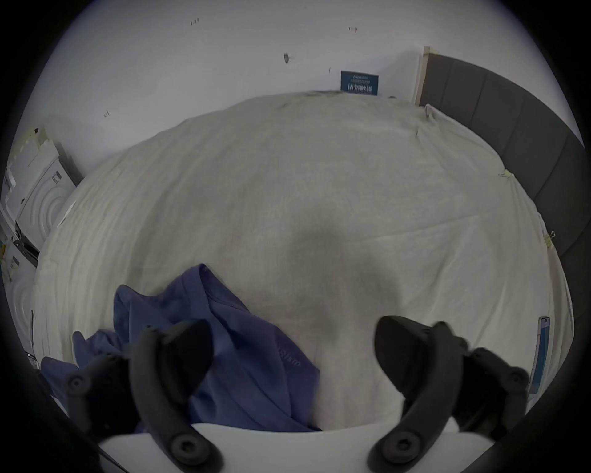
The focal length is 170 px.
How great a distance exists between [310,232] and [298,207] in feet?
0.114

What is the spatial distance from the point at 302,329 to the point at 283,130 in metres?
0.335

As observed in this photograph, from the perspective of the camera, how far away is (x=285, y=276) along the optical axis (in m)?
0.143

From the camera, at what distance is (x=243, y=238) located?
0.167 metres

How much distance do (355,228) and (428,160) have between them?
215 millimetres

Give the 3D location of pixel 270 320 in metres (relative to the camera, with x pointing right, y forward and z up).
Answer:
(-0.019, 0.124, -0.064)

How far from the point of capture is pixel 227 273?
5.80 inches

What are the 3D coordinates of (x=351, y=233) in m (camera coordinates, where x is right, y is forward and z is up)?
(0.053, 0.162, 0.004)

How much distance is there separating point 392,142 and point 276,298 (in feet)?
1.041

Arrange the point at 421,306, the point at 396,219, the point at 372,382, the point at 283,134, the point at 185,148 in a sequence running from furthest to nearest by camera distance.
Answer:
the point at 185,148 → the point at 283,134 → the point at 396,219 → the point at 421,306 → the point at 372,382

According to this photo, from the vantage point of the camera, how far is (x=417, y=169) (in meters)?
0.211

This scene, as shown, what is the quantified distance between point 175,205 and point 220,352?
202 mm

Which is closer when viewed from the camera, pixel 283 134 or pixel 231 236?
pixel 231 236

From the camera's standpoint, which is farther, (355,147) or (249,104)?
(249,104)

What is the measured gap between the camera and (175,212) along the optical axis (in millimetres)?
197

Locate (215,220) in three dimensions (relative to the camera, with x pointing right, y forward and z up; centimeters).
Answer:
(-9.0, 18.3, 1.9)

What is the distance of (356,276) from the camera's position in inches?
5.45

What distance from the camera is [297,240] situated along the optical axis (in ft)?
0.530

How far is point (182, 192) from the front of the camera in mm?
220

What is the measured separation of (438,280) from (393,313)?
6.0 cm

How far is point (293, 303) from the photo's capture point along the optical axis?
131 millimetres

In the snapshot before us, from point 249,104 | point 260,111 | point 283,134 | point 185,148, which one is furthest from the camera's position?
point 249,104

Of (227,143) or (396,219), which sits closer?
(396,219)
